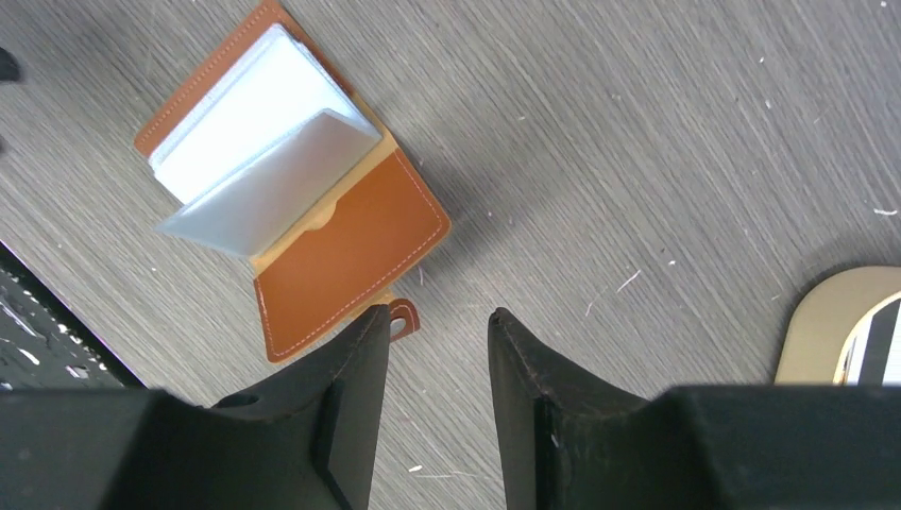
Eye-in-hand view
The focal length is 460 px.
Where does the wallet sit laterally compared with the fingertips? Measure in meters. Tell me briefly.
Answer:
Close to 0.028 metres left.
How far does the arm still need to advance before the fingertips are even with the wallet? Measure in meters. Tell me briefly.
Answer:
Approximately 0.066 metres.
